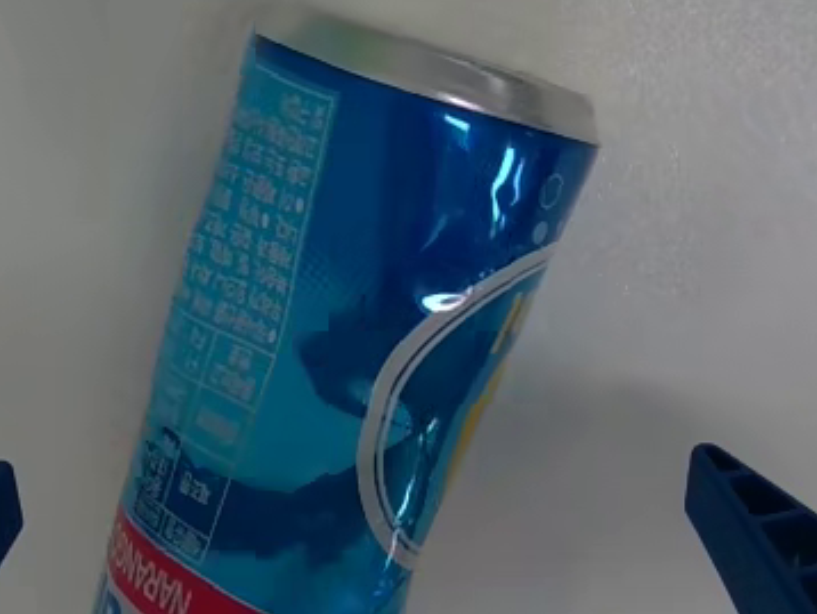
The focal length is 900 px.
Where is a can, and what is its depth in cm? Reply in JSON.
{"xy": [363, 254], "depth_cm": 11.2}
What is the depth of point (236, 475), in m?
0.123
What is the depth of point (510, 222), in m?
0.112
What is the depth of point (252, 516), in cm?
12.3
